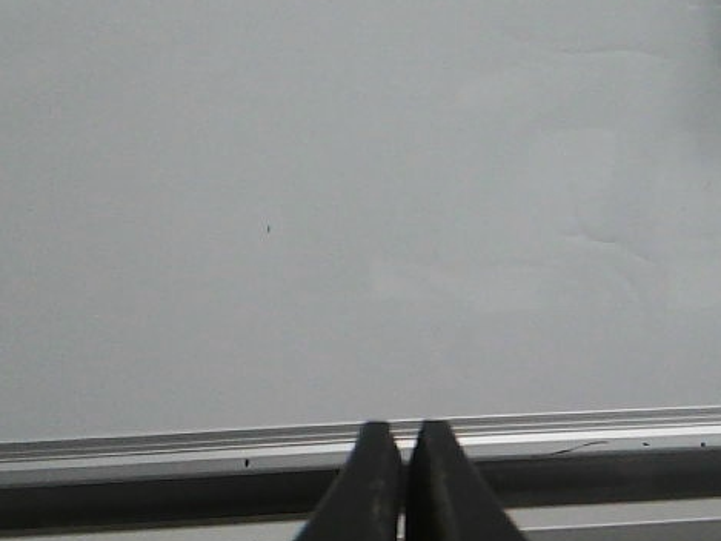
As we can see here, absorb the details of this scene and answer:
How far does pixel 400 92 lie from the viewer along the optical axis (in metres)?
0.26

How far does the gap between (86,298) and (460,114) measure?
150 mm

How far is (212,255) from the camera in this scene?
10.94 inches

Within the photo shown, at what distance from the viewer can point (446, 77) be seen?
0.26 metres

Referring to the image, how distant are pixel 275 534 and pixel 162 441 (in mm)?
64

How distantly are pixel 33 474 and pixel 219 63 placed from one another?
17.7 centimetres

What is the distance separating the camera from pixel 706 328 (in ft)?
0.97

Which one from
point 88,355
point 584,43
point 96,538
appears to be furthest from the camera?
point 96,538

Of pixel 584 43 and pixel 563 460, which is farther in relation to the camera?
pixel 563 460

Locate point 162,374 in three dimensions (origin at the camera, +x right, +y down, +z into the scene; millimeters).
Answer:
(-75, 39, 295)

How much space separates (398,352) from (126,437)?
0.367 ft

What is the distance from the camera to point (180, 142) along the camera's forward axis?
263mm

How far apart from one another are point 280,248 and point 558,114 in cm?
11.0

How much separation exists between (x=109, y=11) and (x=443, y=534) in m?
0.22

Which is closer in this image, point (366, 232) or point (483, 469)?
point (366, 232)

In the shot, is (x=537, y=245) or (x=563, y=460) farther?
(x=563, y=460)

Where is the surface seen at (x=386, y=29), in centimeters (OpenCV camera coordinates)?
(0.9, -7.9, 25.0)

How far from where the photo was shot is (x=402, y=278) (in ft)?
0.93

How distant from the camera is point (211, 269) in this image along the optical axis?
28.0cm

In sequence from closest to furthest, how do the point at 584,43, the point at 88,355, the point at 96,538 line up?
the point at 584,43 < the point at 88,355 < the point at 96,538

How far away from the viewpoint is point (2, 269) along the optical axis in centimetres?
27.9

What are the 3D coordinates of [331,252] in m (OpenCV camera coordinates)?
(-0.011, -0.006, 0.278)

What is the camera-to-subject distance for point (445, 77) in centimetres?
25.6
